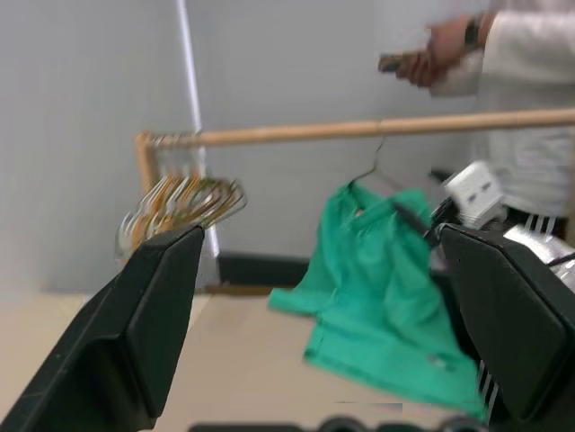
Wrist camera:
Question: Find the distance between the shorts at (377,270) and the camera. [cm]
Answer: 56.3 cm

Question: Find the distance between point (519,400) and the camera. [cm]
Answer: 7.0 cm

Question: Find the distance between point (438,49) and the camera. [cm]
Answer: 71.8 cm

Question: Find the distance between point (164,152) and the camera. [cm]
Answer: 67.0 cm

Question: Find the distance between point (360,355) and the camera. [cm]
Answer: 48.5 cm

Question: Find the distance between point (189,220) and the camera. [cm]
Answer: 61.6 cm

